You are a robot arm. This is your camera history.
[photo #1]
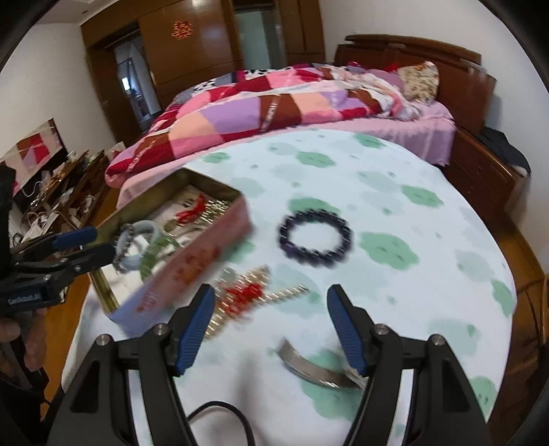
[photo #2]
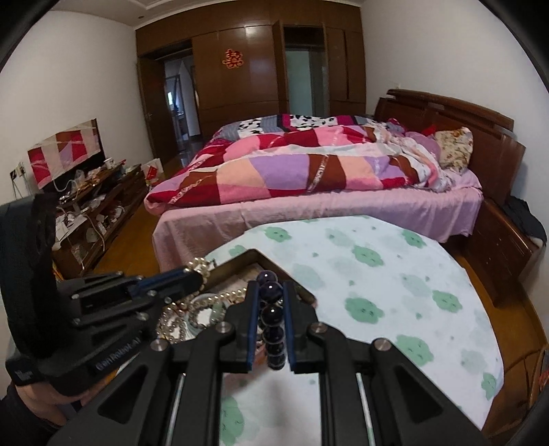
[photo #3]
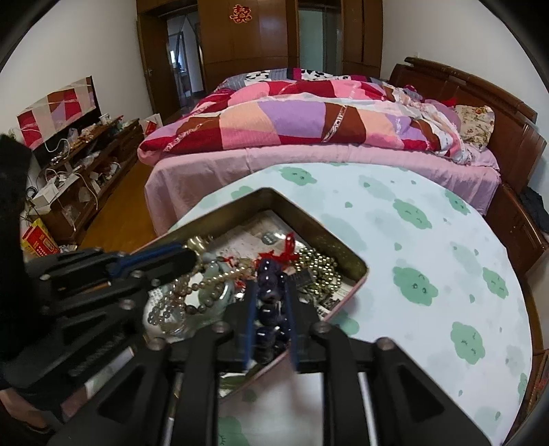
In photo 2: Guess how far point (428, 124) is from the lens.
Point (428, 124) sits about 128 cm away.

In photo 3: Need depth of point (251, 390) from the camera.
Its depth is about 14 cm.

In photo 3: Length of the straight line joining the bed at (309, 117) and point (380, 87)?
approx 79 cm

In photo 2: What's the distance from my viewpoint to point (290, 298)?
Point (290, 298) sits about 10 cm away.

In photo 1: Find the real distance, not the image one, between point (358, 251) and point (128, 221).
Straight line: 31 cm.

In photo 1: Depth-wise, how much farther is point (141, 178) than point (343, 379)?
Roughly 61 cm farther from the camera.

